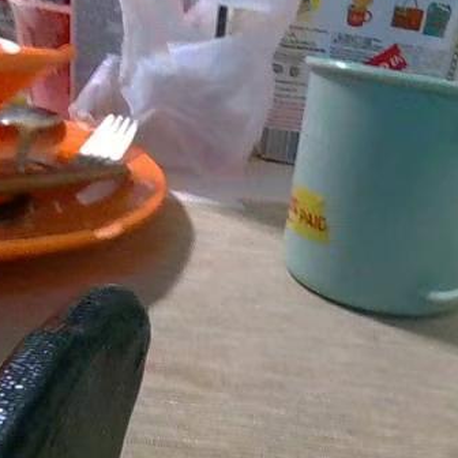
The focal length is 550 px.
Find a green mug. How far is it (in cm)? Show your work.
Location: (405, 157)
Opposite edges: (405, 314), (435, 77)
Size in pixels = √((435 - 405)² + (314 - 77)²) = 239 px
True size ≈ 7.9 cm
Depth = focal length × true size / size in pixels = 550 × 7.9 / 239 = 18.2 cm
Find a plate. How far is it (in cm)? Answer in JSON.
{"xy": [82, 216], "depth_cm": 22.2}
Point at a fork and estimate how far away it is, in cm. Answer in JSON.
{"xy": [97, 161], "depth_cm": 26.7}
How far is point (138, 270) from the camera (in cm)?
19.9
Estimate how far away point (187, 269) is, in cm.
20.8
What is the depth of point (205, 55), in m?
0.29
